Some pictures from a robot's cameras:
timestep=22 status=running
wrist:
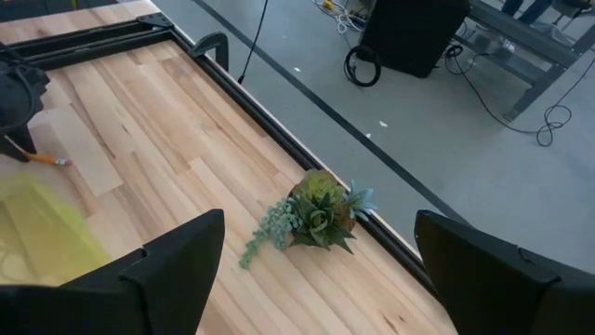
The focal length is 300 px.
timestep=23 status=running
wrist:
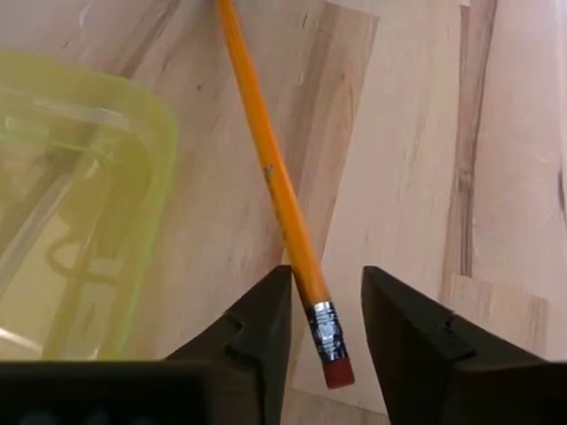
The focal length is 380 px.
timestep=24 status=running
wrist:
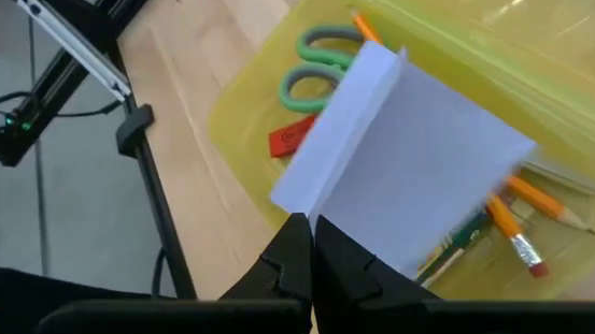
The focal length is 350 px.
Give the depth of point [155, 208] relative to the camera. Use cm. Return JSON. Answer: {"result_cm": 31.8}
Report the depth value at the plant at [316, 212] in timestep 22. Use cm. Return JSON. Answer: {"result_cm": 37.9}
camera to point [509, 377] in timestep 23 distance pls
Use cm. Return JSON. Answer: {"result_cm": 4.5}
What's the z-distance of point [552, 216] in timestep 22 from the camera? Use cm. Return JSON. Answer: {"result_cm": 176.7}
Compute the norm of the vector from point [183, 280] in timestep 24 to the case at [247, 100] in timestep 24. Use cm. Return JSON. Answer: {"result_cm": 15.4}
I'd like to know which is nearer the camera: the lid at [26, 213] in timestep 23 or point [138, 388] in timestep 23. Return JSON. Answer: {"result": "point [138, 388] in timestep 23"}
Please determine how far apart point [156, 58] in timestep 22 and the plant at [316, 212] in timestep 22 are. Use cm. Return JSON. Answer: {"result_cm": 51.3}
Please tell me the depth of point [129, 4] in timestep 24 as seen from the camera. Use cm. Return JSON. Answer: {"result_cm": 42.0}
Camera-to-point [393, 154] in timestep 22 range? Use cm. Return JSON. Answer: {"result_cm": 183.7}
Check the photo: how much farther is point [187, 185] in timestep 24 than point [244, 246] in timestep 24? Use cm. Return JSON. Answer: {"result_cm": 4.7}
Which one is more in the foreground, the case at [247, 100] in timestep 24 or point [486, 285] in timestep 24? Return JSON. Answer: {"result": "point [486, 285] in timestep 24"}
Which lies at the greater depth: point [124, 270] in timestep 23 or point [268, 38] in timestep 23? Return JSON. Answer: {"result": "point [268, 38] in timestep 23"}
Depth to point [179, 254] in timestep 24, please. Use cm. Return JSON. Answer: {"result_cm": 28.8}
